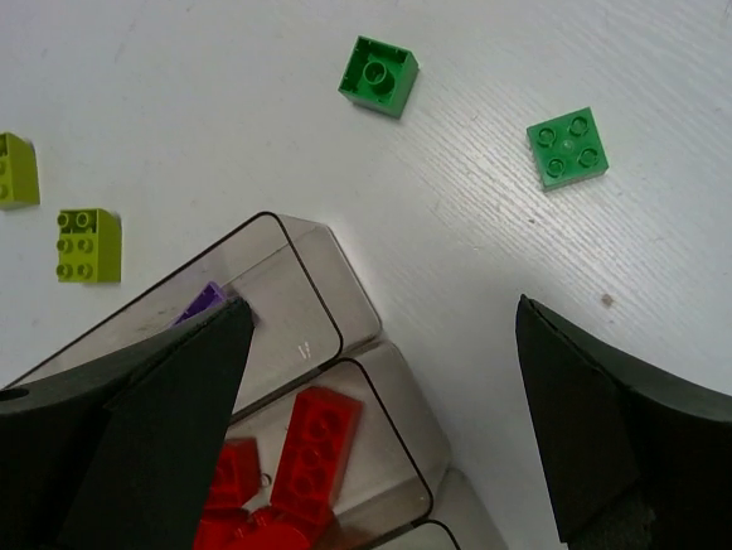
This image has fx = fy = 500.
To grab the small yellow-green studded plastic brick at pixel 88,244, do I steer left or right? Format: JSON
=> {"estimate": "left"}
Along the gripper's pointing direction, would the small yellow-green studded plastic brick at pixel 88,244 lie beyond a 5cm advance? Format: JSON
=> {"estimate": true}
